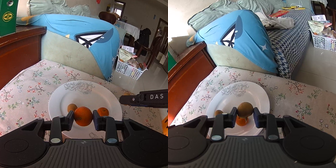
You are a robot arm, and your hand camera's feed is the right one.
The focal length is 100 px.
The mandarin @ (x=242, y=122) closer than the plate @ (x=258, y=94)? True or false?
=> true
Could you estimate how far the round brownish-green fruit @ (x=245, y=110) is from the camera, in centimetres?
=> 13.0 cm
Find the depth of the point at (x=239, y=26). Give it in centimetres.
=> 22.8 cm
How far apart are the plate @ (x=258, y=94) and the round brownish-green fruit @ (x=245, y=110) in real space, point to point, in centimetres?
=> 13.7 cm
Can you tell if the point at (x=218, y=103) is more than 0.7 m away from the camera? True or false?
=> false
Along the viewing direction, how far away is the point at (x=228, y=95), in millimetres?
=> 310 mm
